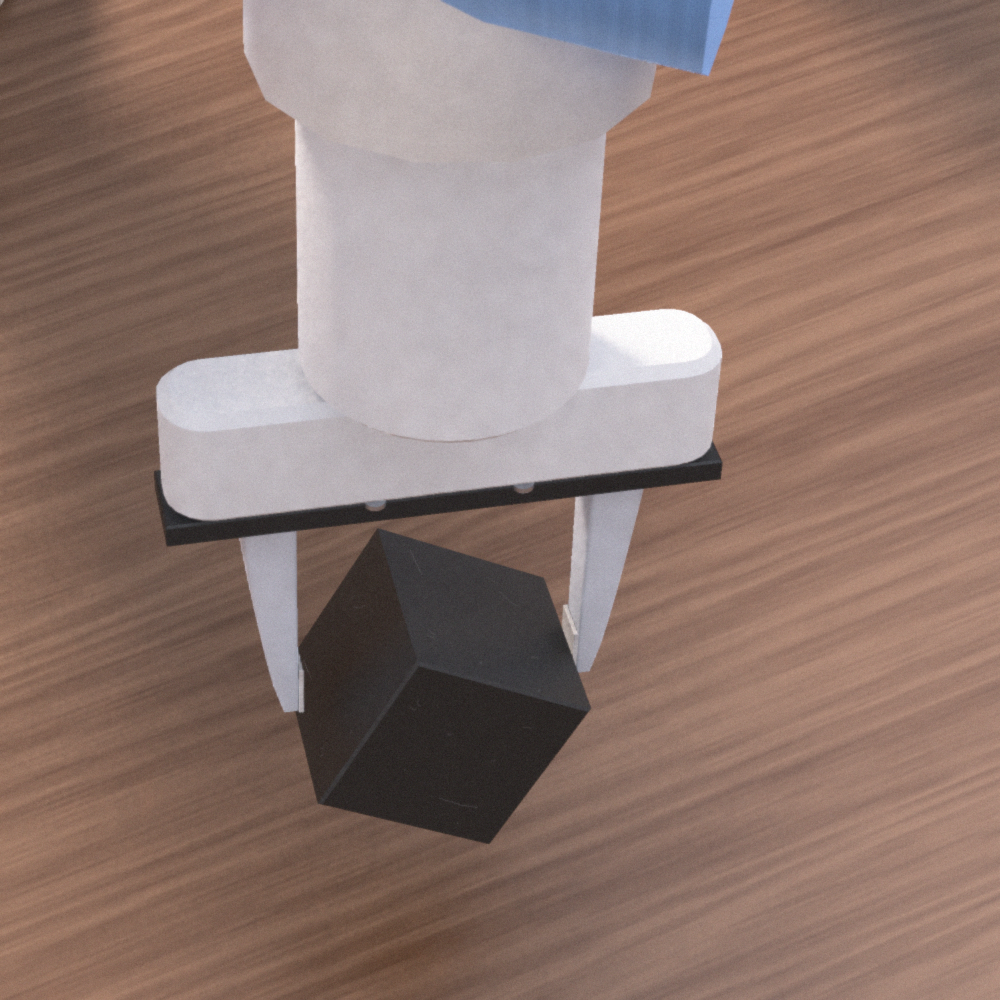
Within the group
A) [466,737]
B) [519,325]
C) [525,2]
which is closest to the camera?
[525,2]

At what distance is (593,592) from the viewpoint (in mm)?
623

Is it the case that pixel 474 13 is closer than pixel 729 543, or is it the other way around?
pixel 474 13

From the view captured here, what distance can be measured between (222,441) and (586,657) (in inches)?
4.83

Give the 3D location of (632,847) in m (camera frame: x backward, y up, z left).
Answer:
(-0.731, -0.097, -0.037)

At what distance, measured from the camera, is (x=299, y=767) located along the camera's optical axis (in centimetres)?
73.9

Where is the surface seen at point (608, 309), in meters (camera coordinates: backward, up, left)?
(-0.818, 0.060, -0.034)

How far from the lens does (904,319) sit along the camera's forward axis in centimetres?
82.1

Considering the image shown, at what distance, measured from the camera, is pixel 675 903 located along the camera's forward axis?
72.4cm

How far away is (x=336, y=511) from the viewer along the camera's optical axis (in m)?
0.582

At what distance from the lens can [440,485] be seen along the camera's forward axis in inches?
22.89

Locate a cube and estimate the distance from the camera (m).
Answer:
(435, 689), 0.605 m

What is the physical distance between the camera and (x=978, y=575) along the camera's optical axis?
0.778 meters

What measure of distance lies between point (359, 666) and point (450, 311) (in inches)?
4.92

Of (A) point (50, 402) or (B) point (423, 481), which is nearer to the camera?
(B) point (423, 481)

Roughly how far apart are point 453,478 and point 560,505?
0.671ft

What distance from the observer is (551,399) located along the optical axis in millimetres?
554

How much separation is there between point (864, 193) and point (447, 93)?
1.254 ft
